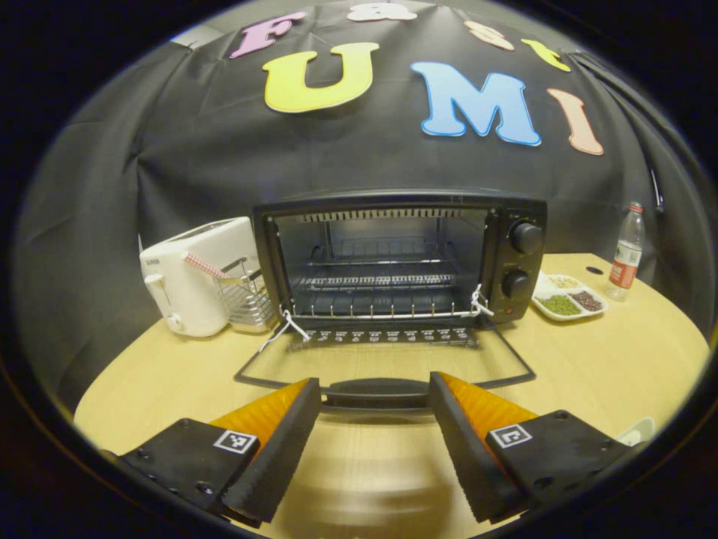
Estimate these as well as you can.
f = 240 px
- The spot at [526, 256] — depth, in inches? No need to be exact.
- 9 in.
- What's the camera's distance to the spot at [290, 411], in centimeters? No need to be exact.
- 10 cm.
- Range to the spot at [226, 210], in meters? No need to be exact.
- 0.59 m.
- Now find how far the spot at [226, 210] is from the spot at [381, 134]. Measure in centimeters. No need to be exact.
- 47 cm.
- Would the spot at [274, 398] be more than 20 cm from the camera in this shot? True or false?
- False.
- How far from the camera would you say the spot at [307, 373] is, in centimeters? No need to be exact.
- 26 cm.
